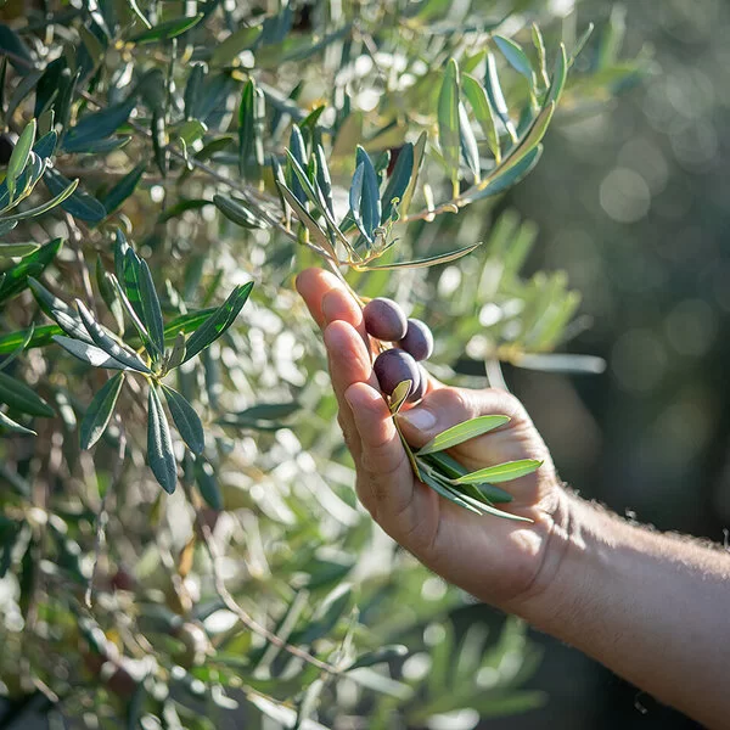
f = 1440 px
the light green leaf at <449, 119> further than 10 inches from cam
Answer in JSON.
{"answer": true}

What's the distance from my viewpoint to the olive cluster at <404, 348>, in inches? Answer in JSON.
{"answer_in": 25.8}

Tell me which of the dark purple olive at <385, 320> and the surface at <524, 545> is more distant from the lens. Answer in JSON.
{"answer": "surface at <524, 545>"}

